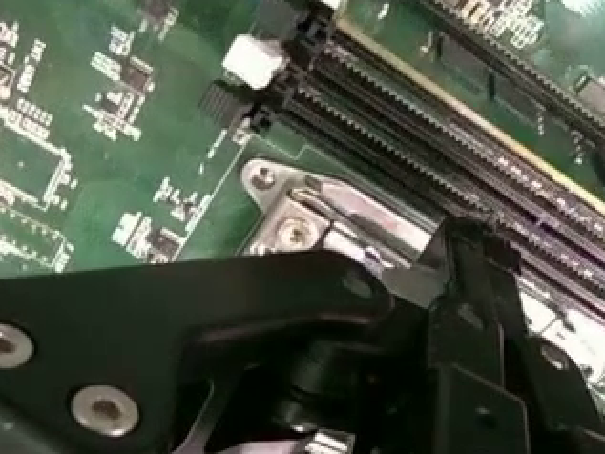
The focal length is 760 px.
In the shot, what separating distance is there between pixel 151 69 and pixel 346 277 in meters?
0.071

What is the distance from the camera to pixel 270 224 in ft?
0.564

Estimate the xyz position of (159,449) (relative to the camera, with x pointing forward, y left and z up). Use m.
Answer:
(0.075, 0.014, -0.022)

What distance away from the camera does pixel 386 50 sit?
118mm

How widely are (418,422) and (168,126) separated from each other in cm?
9.9

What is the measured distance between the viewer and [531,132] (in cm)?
12.9

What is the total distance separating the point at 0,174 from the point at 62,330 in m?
0.110

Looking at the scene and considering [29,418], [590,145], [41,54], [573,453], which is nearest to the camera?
[29,418]

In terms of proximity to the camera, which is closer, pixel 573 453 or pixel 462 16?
pixel 573 453

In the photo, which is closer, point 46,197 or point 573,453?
point 573,453

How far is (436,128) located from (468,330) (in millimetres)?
55

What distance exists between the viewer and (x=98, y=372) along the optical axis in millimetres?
79

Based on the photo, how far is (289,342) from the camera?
0.103 metres

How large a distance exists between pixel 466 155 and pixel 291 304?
0.069m

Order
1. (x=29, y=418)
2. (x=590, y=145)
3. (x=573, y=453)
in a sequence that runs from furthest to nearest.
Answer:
(x=590, y=145) > (x=573, y=453) > (x=29, y=418)

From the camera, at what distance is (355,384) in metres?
0.110

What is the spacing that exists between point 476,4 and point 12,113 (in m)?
0.100

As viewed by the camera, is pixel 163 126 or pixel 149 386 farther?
pixel 163 126

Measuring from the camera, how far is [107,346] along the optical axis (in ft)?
0.273

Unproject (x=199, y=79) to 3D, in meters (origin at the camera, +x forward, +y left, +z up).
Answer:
(0.162, 0.020, 0.030)

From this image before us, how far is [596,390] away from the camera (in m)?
0.189

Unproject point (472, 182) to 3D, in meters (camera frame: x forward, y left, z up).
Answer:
(0.160, -0.036, 0.010)

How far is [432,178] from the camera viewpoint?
0.538 ft
